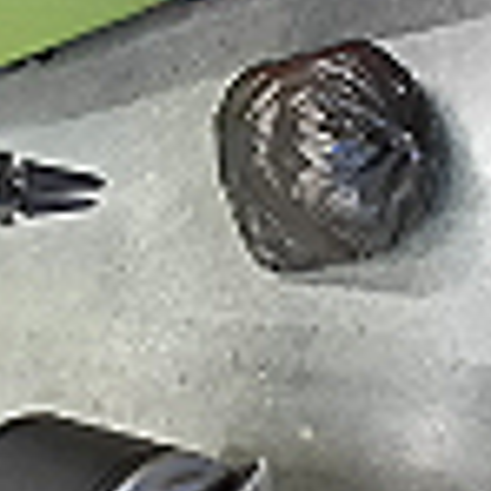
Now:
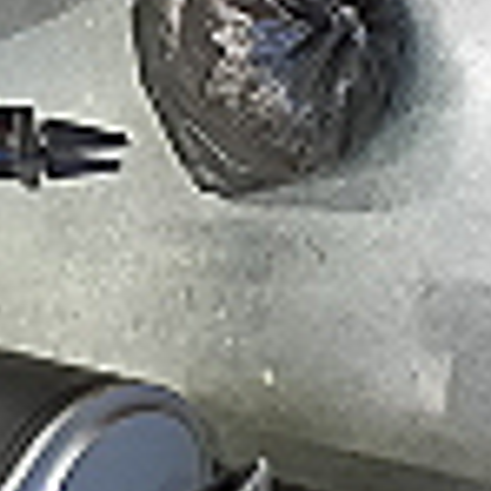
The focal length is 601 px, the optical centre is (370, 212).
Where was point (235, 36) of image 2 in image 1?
[321, 151]
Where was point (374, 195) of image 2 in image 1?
[413, 281]
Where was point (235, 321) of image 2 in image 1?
[277, 383]
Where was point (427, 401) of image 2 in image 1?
[452, 460]
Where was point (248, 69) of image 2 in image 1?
[330, 178]
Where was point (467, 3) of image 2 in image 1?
out of view
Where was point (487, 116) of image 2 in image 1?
out of view
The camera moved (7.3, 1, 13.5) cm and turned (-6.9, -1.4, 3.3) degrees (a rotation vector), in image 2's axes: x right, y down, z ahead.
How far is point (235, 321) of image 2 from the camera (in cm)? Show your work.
In image 1: (277, 383)
Lens distortion: small
With the camera's turn undone = (277, 383) rotated by (6.9, 1.4, -3.3) degrees = (302, 311)
Shift in x = 302 - 235 = 67 px
Pixels from centre = 302 - 370 = -68 px
Depth = (focal length · move right - pixels from centre · move ahead) / shift = (601 · 7.3 - (-68) · 13.5) / 67 = (4387.3 - (-918)) / 67 = 5305.3 / 67 = 79.2 cm
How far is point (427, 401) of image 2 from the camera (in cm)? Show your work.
In image 1: (452, 460)
Lens distortion: small
With the camera's turn undone = (452, 460) rotated by (6.9, 1.4, -3.3) degrees = (475, 374)
Shift in x = 475 - 427 = 48 px
Pixels from centre = 475 - 370 = 105 px
Depth = (focal length · move right - pixels from centre · move ahead) / shift = (601 · 7.3 - 105 · 13.5) / 48 = (4387.3 - 1417.5) / 48 = 2969.8 / 48 = 61.9 cm
